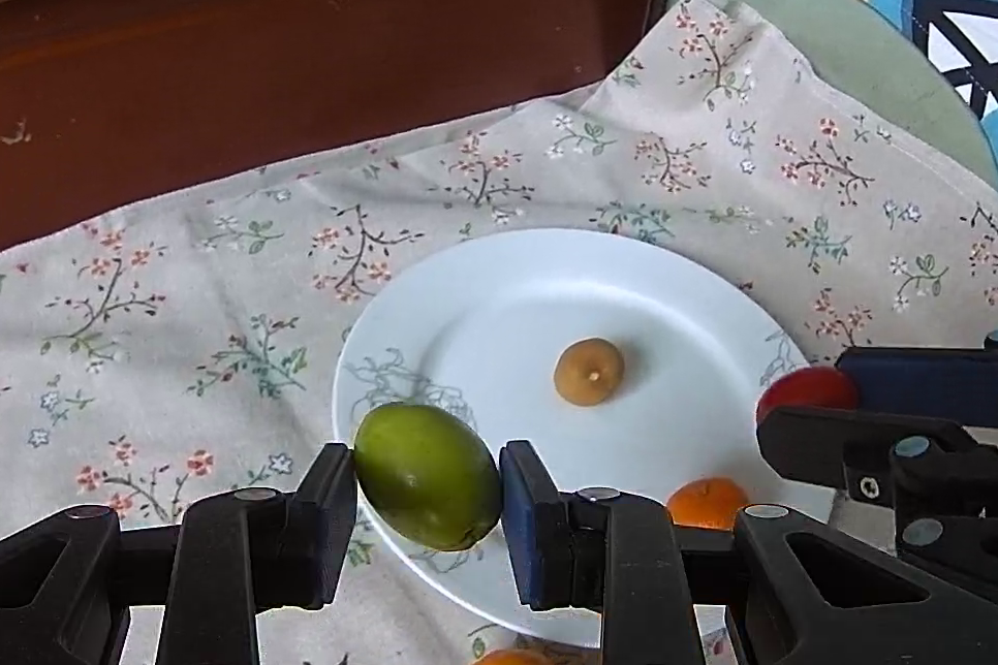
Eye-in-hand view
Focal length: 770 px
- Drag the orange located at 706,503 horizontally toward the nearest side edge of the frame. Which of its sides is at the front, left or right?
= right
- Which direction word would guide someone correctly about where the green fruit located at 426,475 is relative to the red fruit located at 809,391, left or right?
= left
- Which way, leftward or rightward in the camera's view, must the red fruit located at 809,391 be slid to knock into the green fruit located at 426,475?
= leftward
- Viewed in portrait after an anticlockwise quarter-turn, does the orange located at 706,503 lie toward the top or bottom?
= top
